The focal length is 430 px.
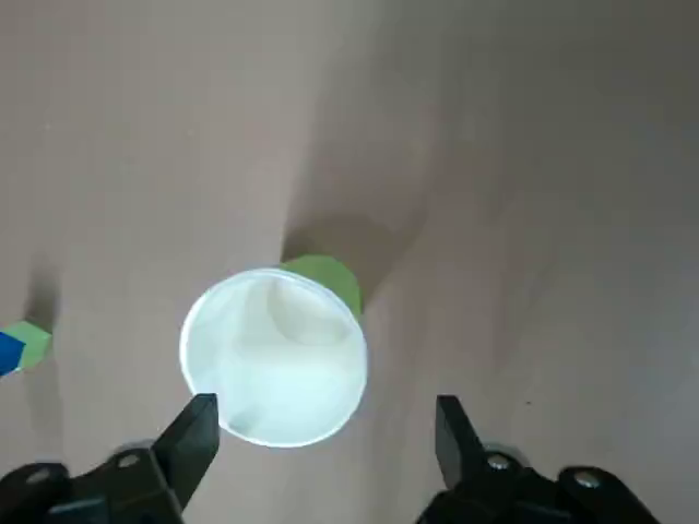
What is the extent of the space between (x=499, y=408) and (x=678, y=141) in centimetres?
17.2

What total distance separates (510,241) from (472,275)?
0.028 m

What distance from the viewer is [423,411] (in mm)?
261

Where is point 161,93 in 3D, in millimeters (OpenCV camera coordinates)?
(-108, -99, 239)

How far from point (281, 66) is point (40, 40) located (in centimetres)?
14.2

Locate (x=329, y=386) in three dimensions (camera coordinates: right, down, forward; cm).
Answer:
(-1.0, 5.6, 19.8)

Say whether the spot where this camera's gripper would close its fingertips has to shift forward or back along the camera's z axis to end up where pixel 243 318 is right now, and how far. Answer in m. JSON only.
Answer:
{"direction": "forward", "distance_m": 0.051}

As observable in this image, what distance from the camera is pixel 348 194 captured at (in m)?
0.238

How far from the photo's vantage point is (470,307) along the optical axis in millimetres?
243

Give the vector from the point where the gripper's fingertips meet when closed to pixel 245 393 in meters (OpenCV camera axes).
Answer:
(-0.038, 0.004, 0.026)

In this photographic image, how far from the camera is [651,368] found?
0.238 metres

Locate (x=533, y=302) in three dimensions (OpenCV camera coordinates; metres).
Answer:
(0.103, 0.020, 0.238)

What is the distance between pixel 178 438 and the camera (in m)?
0.113

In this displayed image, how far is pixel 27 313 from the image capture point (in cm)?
28.2

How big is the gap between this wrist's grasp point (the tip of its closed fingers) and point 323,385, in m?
0.046

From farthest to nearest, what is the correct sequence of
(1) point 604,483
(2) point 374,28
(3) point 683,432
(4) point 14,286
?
(4) point 14,286, (3) point 683,432, (2) point 374,28, (1) point 604,483

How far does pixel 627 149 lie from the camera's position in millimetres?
215

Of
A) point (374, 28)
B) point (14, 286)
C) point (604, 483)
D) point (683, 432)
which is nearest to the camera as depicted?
point (604, 483)

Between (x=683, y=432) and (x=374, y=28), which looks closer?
(x=374, y=28)

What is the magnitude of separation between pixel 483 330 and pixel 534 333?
0.029 metres

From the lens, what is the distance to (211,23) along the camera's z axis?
22.7 cm

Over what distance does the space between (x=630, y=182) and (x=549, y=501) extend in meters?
0.188

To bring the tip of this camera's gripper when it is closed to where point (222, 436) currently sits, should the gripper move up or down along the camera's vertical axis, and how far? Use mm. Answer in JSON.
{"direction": "down", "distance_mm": 62}

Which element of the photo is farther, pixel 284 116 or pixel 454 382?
pixel 454 382

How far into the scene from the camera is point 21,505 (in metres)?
0.085

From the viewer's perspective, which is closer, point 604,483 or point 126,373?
point 604,483

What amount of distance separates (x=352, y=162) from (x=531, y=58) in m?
0.104
